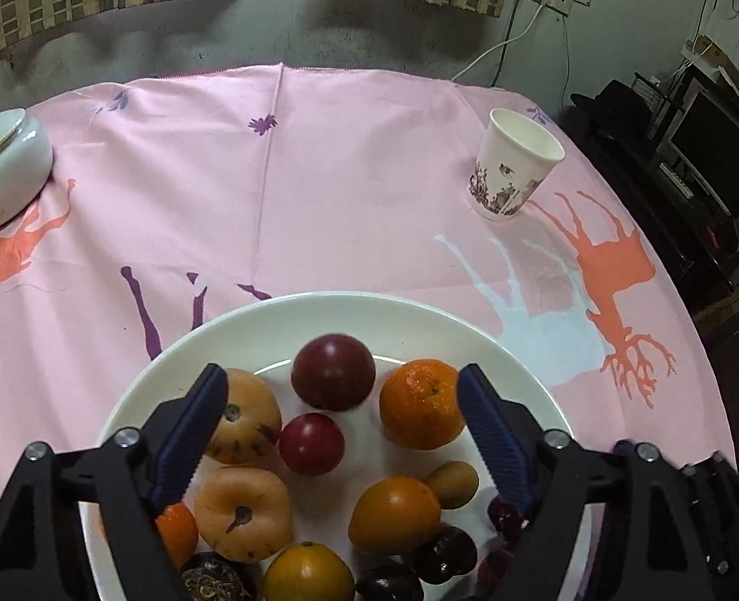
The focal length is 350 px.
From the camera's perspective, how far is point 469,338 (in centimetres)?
19.2

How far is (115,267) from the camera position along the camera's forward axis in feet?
0.64

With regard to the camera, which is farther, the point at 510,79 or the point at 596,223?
the point at 510,79

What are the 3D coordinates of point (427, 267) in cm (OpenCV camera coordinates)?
(4.2, -2.4, 25.3)

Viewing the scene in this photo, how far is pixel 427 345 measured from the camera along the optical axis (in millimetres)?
193

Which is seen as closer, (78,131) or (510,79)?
(78,131)

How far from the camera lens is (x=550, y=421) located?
6.81 inches

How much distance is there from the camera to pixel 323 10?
646 mm

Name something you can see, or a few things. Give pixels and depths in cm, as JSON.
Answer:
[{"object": "patterned paper cup", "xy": [512, 171], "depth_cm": 24.9}, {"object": "dark red plum", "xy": [334, 372], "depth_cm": 15.9}, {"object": "white plate", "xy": [250, 328], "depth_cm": 17.2}]

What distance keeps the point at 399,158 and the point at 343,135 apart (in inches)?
2.41

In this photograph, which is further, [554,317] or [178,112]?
[178,112]

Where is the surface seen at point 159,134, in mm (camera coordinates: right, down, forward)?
(-212, -166, 281)

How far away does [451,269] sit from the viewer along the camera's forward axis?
256 mm

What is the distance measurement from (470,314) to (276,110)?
0.28 meters

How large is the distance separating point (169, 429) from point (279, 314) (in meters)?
0.11

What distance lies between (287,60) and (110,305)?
0.85 metres

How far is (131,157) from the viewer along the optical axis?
258 millimetres

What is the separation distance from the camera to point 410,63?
811 mm
